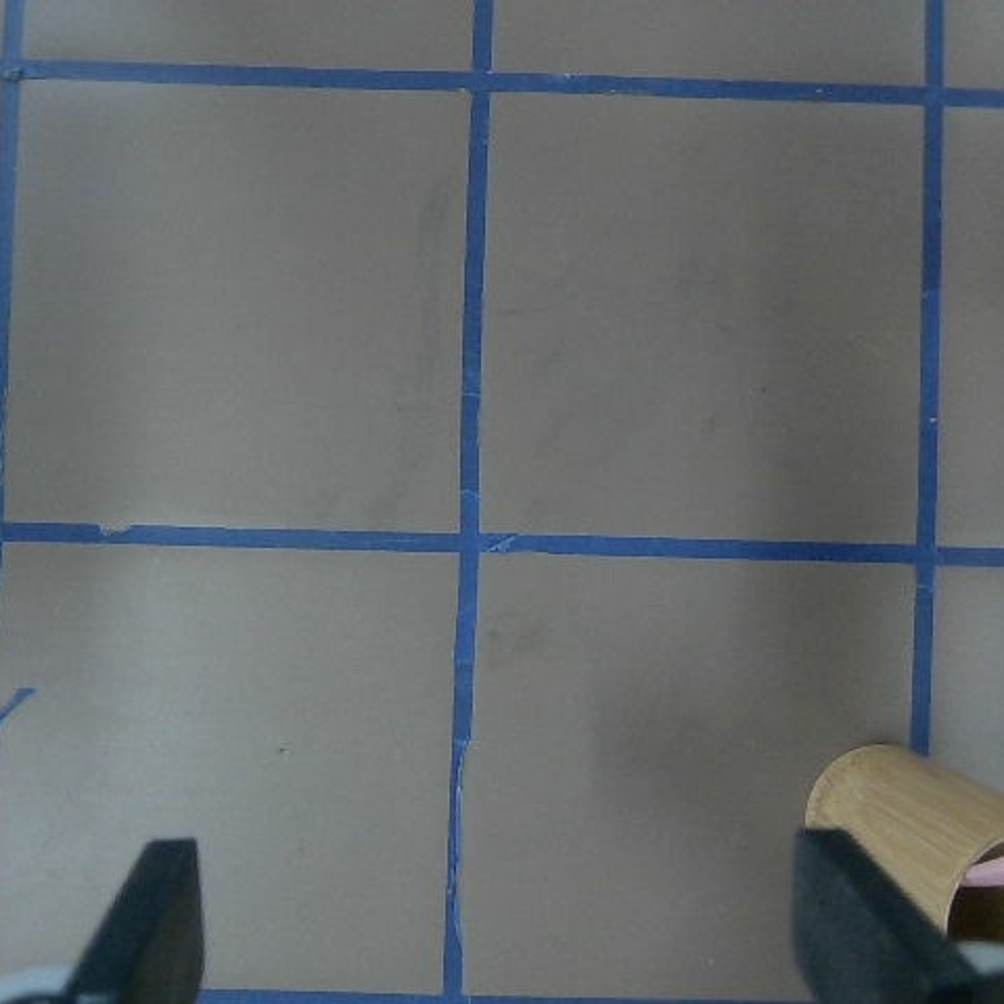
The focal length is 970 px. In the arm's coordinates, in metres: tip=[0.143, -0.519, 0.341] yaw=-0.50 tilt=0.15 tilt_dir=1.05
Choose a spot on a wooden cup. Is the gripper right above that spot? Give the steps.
Wooden cup: at (923, 816)
Spot straight below the gripper: (443, 653)
Gap right in the image ≈ 0.203 m
Gap up in the image ≈ -0.066 m
Image right, in the arm's axes = (cos(yaw), sin(yaw)) = (cos(-0.50), sin(-0.50)) = (0.878, -0.479)
Image up, in the arm's axes = (-sin(yaw), cos(yaw)) = (0.479, 0.878)
Move = gap right * image right + gap up * image up = 0.203 * (0.878, -0.479) + (-0.066) * (0.479, 0.878) = (0.147, -0.155) m
Goal = tip + move = (0.143, -0.519) + (0.147, -0.155) = (0.290, -0.674) m
Length of the move = sqrt(0.147^2 + (-0.155)^2) = 0.214 m
Lined up (within 0.02 m)? 0.214 >= 0.02, so no
